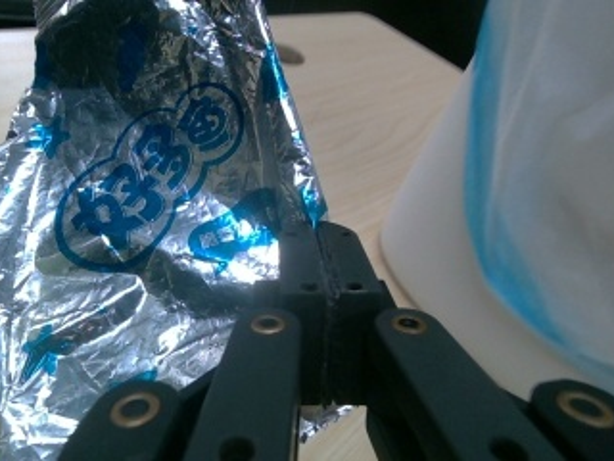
The z-distance from the camera to pixel x=446, y=365 is 6.3 cm.
Between pixel x=411, y=146 and pixel x=451, y=433, the lens is nearest to pixel x=451, y=433.
Seen from the camera, pixel x=390, y=89 lies at a depth of 46.7 cm.
Looking through the camera, pixel x=150, y=223 is about 12.5 cm away.
Measured from the camera, the farther of pixel x=152, y=233 and pixel x=572, y=168 is pixel x=572, y=168.
The Euclidean distance from pixel x=150, y=223 to pixel x=390, y=89 measures 40.0 cm.
